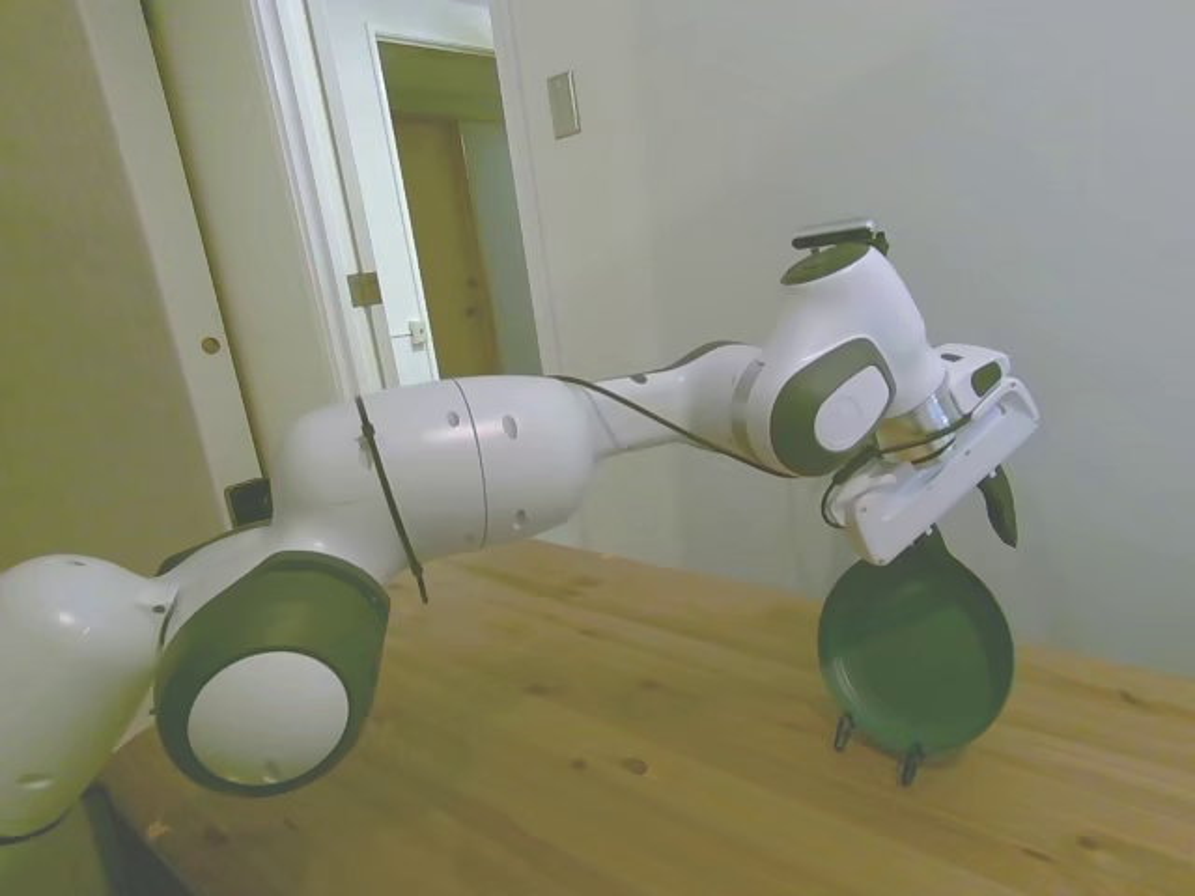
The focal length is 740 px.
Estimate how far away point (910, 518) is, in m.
0.622
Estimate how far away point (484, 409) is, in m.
0.432
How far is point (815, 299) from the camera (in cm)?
52.9
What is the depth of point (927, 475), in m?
0.619
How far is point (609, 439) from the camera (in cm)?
58.2
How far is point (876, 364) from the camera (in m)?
0.524
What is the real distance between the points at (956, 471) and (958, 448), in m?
0.019
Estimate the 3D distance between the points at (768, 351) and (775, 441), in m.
0.070
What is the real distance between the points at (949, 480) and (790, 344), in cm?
21.0
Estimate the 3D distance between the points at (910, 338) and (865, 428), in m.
0.079
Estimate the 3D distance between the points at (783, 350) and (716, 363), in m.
0.077
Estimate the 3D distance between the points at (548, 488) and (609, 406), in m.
0.150
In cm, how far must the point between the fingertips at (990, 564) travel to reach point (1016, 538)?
3.4
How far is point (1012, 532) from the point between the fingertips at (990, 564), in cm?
3.8
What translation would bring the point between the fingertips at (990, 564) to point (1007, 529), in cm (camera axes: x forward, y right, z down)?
-1.3, 0.8, -3.5
